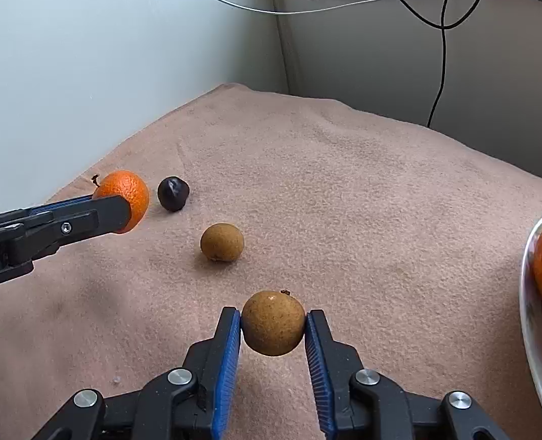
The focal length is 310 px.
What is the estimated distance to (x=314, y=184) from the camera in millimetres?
231

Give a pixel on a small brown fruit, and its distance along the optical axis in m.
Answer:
(273,323), 0.108 m

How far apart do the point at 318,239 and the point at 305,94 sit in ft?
1.269

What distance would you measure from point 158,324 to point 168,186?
4.40 inches

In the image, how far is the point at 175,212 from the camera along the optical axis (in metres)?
0.241

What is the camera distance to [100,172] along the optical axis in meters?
0.302

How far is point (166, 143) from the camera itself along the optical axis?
0.322m

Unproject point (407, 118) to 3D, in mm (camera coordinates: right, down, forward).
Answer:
(193, -147, 399)

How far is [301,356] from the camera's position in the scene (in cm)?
14.5

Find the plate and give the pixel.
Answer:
(535, 365)

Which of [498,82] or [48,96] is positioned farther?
[498,82]

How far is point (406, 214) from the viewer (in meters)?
0.196

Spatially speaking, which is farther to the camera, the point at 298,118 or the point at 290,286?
the point at 298,118

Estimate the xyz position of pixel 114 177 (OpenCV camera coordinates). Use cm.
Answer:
(-8.8, -2.5, 15.9)

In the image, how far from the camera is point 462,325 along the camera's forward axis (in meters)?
0.136

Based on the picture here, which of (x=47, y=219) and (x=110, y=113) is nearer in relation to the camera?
(x=47, y=219)

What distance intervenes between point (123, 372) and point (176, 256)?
0.282ft

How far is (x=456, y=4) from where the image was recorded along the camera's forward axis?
0.817 ft

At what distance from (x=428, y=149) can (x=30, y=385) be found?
357 mm
